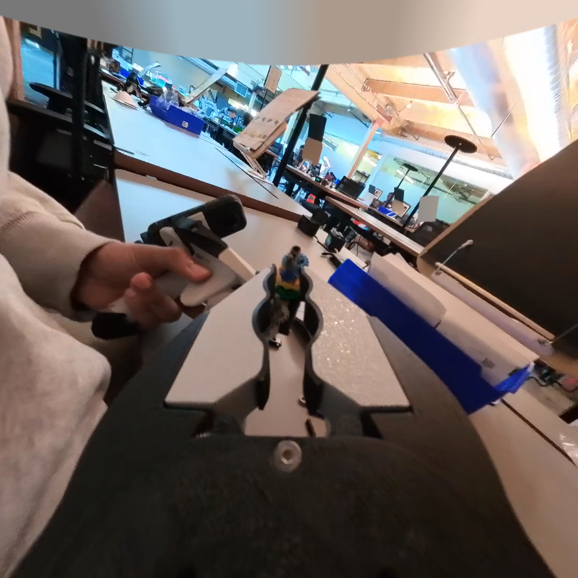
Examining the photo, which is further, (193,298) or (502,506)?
(193,298)

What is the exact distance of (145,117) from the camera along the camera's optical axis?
135.4cm

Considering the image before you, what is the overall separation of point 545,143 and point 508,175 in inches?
55.83

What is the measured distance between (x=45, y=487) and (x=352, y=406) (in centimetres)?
12.6

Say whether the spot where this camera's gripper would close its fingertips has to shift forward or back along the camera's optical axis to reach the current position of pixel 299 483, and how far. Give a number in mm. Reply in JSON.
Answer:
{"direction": "back", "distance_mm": 106}

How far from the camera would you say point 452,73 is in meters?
3.754

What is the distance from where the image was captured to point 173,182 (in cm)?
68.6

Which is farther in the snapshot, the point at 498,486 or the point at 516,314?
the point at 516,314

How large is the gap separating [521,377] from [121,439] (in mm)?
443

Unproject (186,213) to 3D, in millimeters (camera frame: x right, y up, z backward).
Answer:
(-118, 88, -280)

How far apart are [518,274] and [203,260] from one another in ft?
1.719

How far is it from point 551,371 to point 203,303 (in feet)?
14.185

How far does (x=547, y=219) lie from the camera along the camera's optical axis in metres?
0.440

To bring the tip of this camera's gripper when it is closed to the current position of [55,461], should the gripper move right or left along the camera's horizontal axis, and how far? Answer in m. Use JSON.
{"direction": "left", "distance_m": 0.094}

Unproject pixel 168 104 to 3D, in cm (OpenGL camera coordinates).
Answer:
(-77.8, 118.8, -156.5)

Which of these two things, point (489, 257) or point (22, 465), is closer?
point (22, 465)

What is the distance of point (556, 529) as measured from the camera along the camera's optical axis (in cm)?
26.6

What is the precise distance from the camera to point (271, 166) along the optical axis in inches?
187.52

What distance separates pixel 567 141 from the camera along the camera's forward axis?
11.062ft

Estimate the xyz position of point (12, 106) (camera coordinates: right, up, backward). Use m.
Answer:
(-0.694, 0.459, -0.610)

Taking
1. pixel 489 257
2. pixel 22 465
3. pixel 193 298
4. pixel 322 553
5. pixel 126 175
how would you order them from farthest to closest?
pixel 126 175, pixel 489 257, pixel 193 298, pixel 22 465, pixel 322 553

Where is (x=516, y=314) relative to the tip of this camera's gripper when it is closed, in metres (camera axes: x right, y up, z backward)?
(0.379, -0.057, -0.252)

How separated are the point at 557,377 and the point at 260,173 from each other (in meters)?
4.172

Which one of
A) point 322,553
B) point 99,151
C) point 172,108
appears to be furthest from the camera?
point 172,108

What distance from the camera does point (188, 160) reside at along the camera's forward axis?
892 millimetres

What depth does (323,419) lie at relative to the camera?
9.98 inches

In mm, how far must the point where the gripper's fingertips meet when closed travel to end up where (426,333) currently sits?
270
